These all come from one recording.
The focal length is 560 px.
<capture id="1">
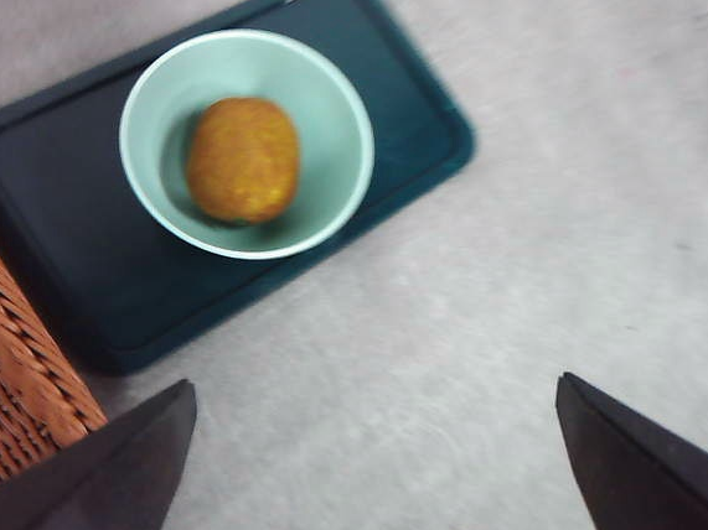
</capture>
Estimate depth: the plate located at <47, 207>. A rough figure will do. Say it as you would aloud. thirty-one centimetres
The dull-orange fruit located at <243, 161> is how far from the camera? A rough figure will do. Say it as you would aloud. twenty-nine centimetres
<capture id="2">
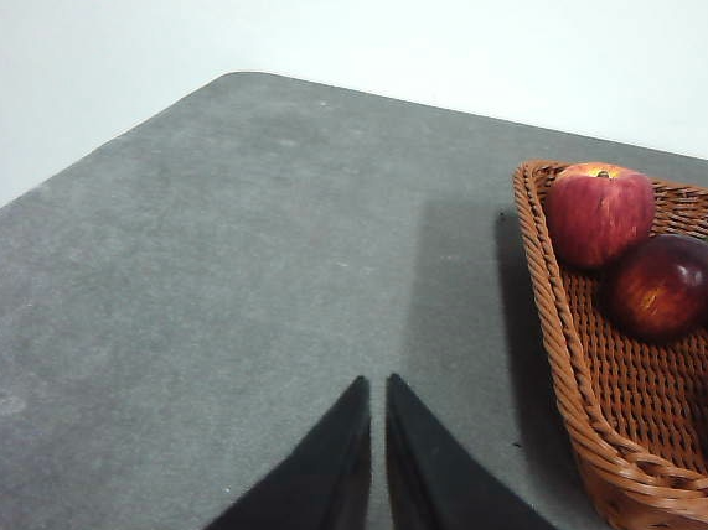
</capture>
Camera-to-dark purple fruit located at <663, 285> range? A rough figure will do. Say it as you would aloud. thirty-one centimetres
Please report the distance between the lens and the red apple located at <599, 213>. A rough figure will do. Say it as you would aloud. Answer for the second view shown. thirty-five centimetres
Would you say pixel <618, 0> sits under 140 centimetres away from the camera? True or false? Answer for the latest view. true
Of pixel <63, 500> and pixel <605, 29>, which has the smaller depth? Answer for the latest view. pixel <63, 500>
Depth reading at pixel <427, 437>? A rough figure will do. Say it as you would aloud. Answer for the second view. nine centimetres
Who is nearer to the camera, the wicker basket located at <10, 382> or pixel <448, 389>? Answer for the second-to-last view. the wicker basket located at <10, 382>
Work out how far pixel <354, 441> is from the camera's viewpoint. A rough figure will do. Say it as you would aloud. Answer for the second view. nine centimetres
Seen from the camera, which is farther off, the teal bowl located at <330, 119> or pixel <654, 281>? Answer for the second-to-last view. pixel <654, 281>
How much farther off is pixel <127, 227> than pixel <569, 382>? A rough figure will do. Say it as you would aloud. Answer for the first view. twenty centimetres
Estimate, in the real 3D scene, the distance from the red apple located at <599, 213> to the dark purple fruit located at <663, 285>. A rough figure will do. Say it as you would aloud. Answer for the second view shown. seven centimetres
